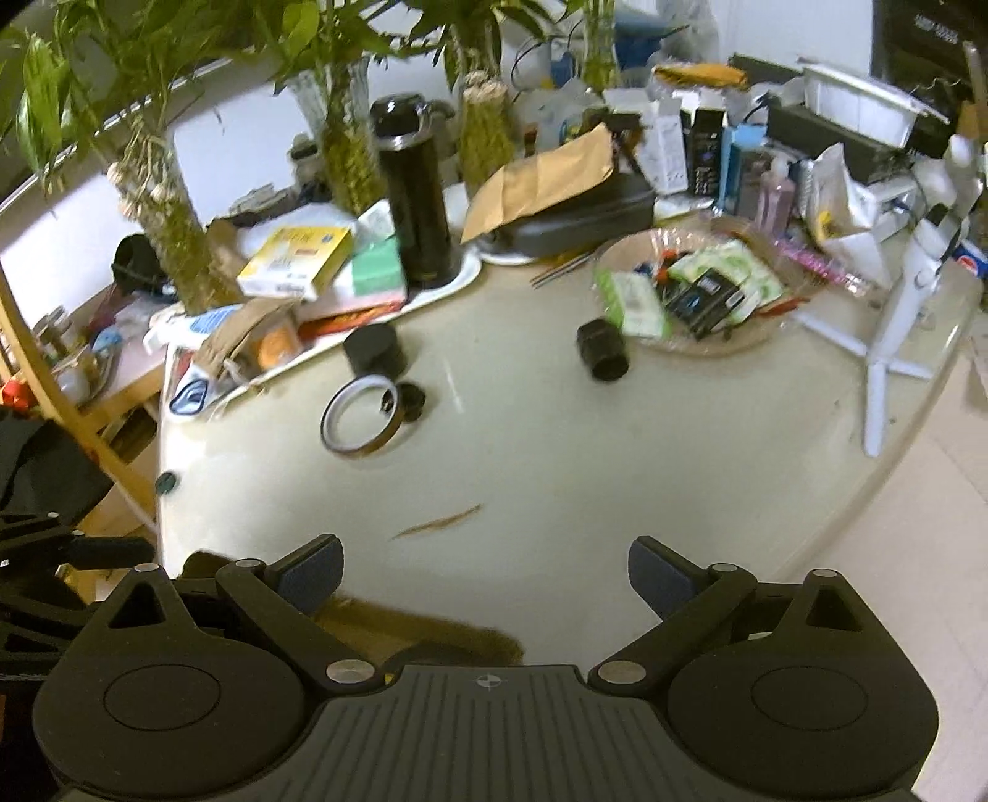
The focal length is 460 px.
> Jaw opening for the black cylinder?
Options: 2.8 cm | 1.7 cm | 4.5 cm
4.5 cm
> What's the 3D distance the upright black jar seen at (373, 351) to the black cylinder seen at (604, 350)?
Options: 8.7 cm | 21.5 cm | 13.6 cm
21.5 cm
